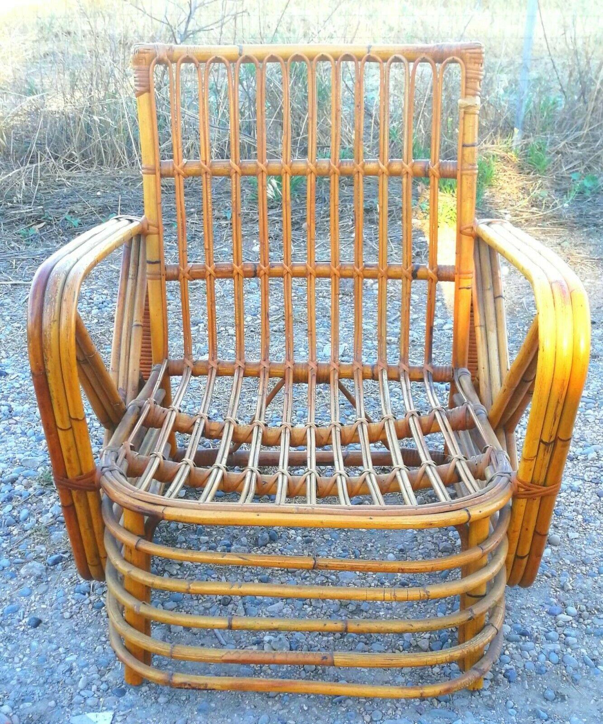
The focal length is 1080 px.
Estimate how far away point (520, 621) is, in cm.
154.0
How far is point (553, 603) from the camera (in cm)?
157.1
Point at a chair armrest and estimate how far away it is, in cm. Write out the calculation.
Position in the image: (62, 382)
Opposite edges: (71, 243), (83, 576)
Apparent span = √((83 − 71)² + (576 − 243)²) = 333 px
Actual span ≈ 41.4 cm
Depth = focal length × actual span ÷ apparent span = 1080 × 41.4 ÷ 333 = 134.3 cm
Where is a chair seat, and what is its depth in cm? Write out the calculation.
Position in the image: (306, 450)
Opposite edges: (106, 447), (506, 456)
Apparent span = √((506 − 106)² + (456 − 447)²) = 400 px
Actual span ≈ 55.5 cm
Depth = focal length × actual span ÷ apparent span = 1080 × 55.5 ÷ 400 = 149.8 cm
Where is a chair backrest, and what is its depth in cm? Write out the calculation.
Position in the image: (307, 202)
Opposite edges: (148, 231), (475, 170)
Apparent span = √((475 − 148)² + (231 − 170)²) = 333 px
Actual span ≈ 53.4 cm
Depth = focal length × actual span ÷ apparent span = 1080 × 53.4 ÷ 333 = 173.2 cm
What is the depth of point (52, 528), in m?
1.720
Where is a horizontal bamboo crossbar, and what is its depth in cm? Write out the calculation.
Position in the image: (307, 167)
Opposite edges: (143, 169), (455, 167)
Apparent span = √((455 − 143)² + (169 − 167)²) = 312 px
Actual span ≈ 46.3 cm
Depth = focal length × actual span ÷ apparent span = 1080 × 46.3 ÷ 312 = 160.3 cm
